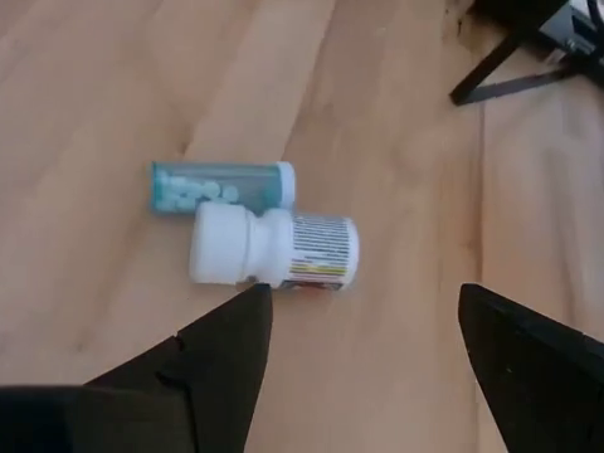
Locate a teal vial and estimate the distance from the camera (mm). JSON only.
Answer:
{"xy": [220, 185], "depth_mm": 190}

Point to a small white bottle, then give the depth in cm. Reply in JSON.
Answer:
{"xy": [272, 247], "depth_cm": 17.0}

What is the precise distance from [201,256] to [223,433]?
0.099 metres

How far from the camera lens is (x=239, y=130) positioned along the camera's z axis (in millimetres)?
221

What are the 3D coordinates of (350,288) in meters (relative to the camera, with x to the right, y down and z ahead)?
(0.025, 0.032, 0.209)

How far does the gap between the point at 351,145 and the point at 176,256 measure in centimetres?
12.2

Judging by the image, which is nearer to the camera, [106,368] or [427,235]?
[106,368]

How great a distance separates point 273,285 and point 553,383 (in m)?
0.125

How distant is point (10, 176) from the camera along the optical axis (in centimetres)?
17.3

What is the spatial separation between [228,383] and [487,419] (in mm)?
188

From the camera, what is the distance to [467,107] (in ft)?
0.994

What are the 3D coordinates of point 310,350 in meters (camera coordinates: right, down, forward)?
(0.004, 0.057, 0.189)

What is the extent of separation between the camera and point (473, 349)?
0.094 metres

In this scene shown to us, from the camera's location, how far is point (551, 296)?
26.0 centimetres

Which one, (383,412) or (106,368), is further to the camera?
(383,412)

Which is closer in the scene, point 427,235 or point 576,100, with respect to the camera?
point 427,235

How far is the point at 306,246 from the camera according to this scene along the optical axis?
0.173 metres

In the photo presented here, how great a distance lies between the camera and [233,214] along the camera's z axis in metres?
0.172

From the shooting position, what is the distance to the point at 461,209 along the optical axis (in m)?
0.259
